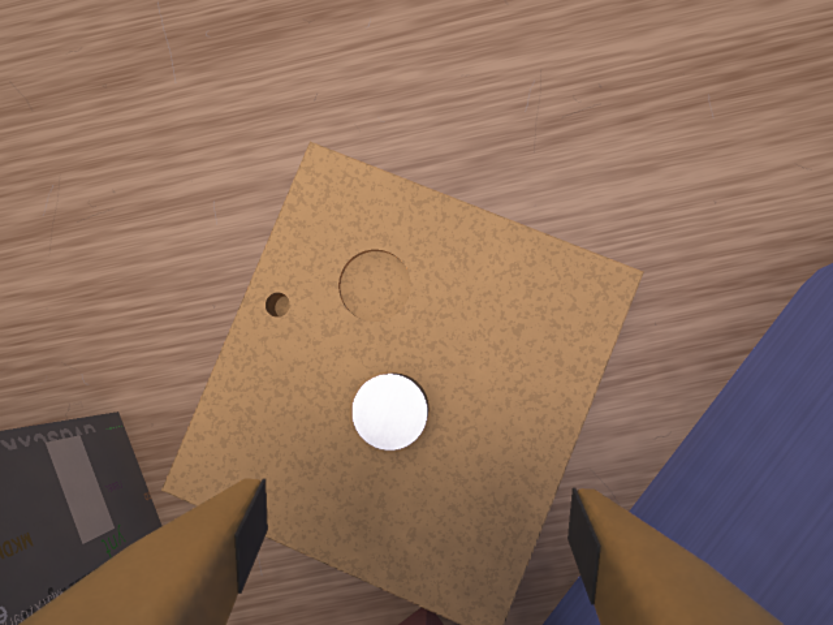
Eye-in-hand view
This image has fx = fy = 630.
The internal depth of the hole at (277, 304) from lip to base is 1.0 cm.
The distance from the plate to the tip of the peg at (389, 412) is 1.4 cm.
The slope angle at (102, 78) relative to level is 0°.
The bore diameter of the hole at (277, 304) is 0.7 cm.
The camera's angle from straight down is 5°.
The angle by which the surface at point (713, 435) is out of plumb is 0°.
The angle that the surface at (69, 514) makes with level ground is 90°.
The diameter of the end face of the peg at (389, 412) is 1.9 cm.
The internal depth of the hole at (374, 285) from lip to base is 0.3 cm.
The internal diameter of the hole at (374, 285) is 2.1 cm.
